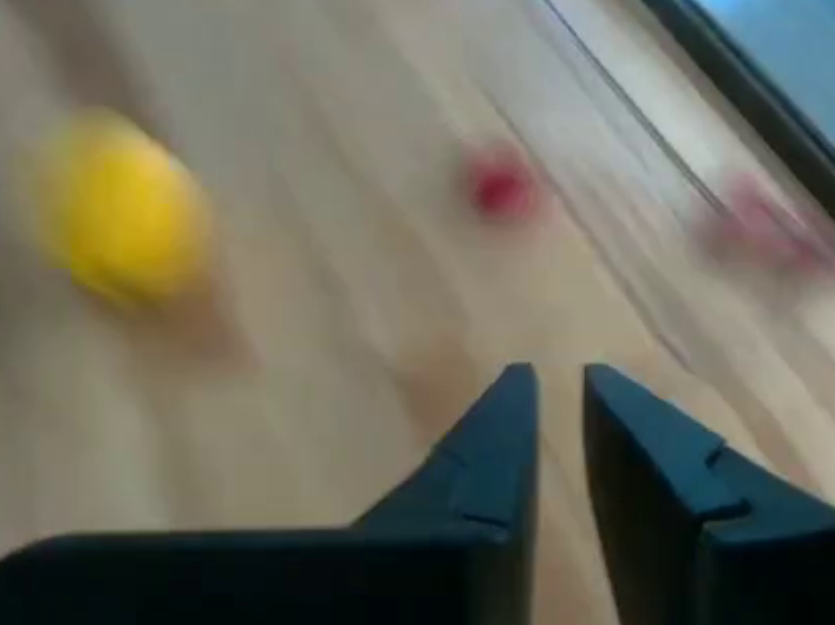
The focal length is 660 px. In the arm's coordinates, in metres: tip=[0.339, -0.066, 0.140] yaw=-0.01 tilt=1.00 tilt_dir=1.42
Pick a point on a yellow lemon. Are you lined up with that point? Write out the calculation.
Yellow lemon: at (125, 218)
Spot straight below the gripper: (446, 581)
Offset right in the picture ~ -0.125 m
Offset up in the picture ~ 0.103 m
Picture right, in the arm's axes = (cos(yaw), sin(yaw)) = (cos(-0.01), sin(-0.01)) = (1.000, -0.010)
Picture up, in the arm's axes = (-sin(yaw), cos(yaw)) = (0.010, 1.000)
Move = offset right * picture right + offset up * picture up = -0.125 * (1.000, -0.010) + 0.103 * (0.010, 1.000) = (-0.124, 0.104) m
Goal = tip + move = (0.339, -0.066) + (-0.124, 0.104) = (0.215, 0.038) m
Distance to move = sqrt((-0.124)**2 + 0.104**2) = 0.162 m
Lined up (within 0.02 m)? 0.162 >= 0.02, so no
